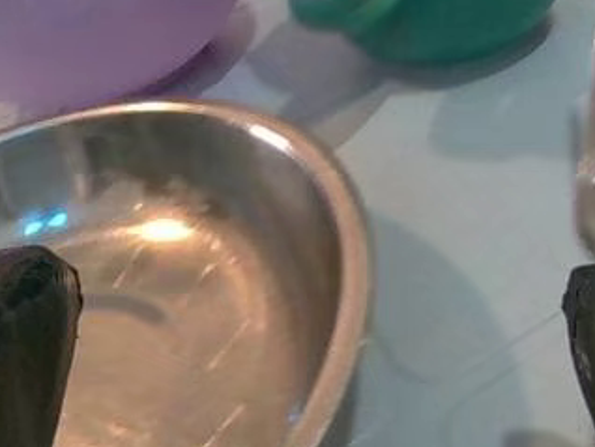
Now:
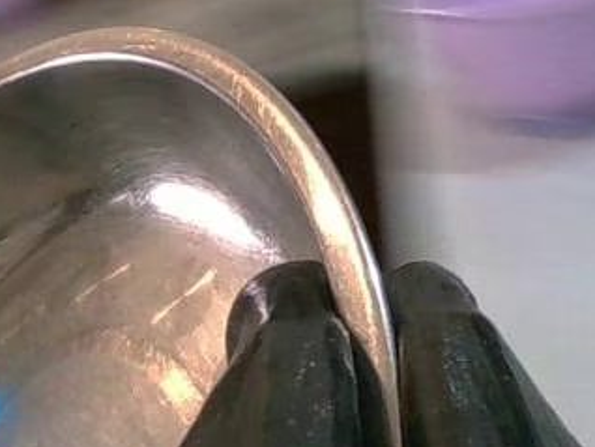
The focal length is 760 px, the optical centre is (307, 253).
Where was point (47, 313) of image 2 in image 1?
out of view
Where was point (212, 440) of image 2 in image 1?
on the gripper
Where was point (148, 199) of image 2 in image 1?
out of view
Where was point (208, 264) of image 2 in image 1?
out of view
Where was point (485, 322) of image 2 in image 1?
on the gripper
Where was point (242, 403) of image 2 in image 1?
on the gripper
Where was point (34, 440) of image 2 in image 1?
out of view
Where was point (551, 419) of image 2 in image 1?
on the gripper
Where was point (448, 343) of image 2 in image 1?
on the gripper
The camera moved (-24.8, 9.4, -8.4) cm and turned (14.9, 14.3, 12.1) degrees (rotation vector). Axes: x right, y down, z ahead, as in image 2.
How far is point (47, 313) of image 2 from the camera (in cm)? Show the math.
In image 1: out of view, so can't triangulate
Depth ≈ 16.0 cm
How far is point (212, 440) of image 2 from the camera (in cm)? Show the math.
In image 1: it moves with the camera, so can't triangulate
Depth ≈ 6.7 cm
